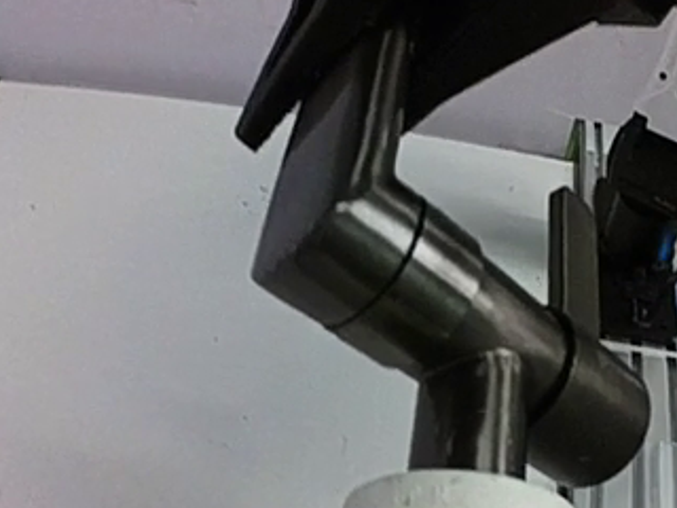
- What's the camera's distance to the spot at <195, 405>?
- 19.8 inches
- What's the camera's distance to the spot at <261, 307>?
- 22.4 inches
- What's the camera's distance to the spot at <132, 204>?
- 26.2 inches
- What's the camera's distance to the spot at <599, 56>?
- 26.1 inches
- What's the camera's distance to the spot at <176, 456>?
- 18.6 inches
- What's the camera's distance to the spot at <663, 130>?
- 18.6 inches
